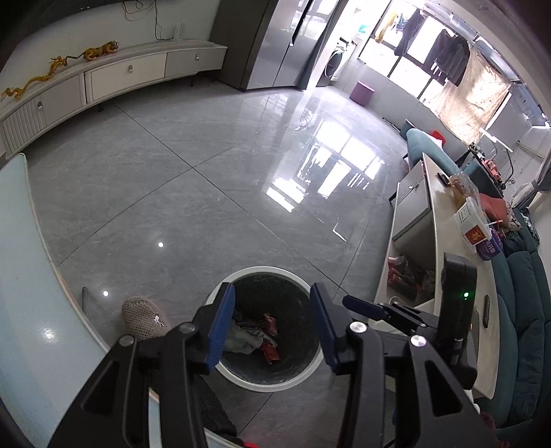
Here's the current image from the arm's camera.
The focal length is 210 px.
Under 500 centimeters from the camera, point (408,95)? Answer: yes
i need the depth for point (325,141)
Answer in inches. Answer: The depth is 56.6 inches.
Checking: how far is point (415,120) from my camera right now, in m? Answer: The depth is 2.558 meters.
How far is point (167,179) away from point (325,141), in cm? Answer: It comes to 114.7 centimeters.
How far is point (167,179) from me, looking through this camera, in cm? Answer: I'd say 79.5 centimeters.
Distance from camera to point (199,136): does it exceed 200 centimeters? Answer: no
